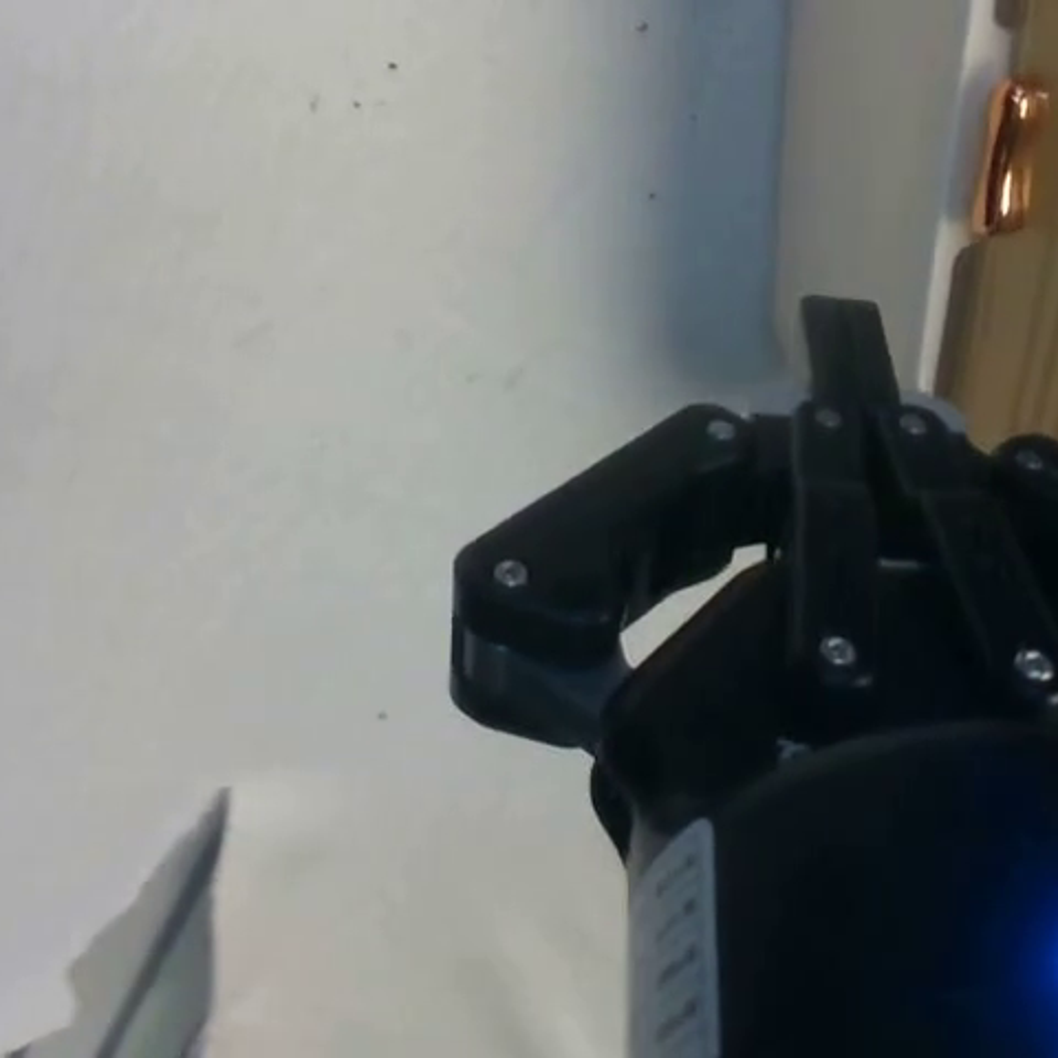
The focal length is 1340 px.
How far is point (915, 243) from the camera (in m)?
0.408
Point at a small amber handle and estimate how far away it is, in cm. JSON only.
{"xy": [1017, 100], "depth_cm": 36.2}
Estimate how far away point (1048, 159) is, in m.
0.367
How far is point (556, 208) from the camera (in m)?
0.489
